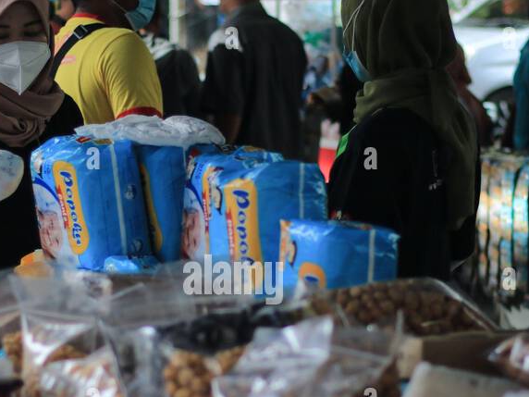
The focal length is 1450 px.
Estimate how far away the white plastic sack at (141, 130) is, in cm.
309.4
